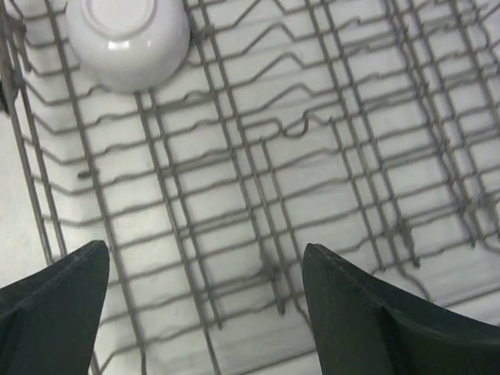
* **the small white bowl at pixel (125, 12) horizontal side vs hand:** Left
* **the dish rack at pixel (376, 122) forward separation from the fingertips along the gripper's pointing direction:** 22.6 cm
* **the small white bowl offset from the fingertips along pointing direction:** 24.5 cm
* **the dish rack left/right of gripper:** Right
